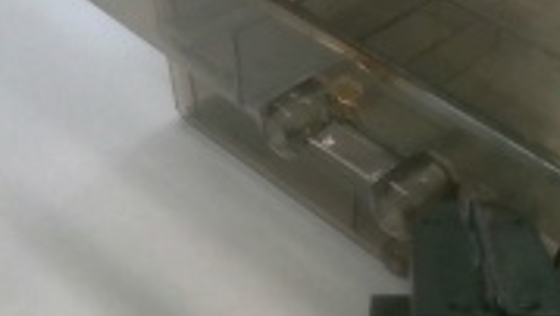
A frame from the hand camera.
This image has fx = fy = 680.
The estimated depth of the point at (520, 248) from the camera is 8 centimeters.
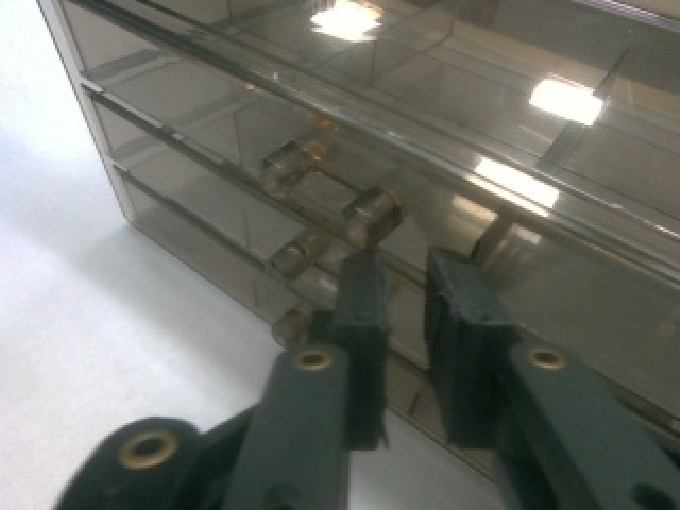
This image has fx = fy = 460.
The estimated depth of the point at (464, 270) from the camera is 8 centimeters.
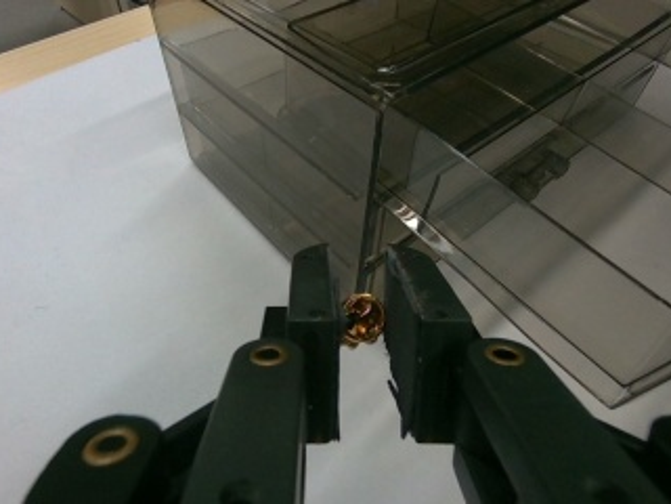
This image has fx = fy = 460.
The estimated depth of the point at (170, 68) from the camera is 20 centimeters.
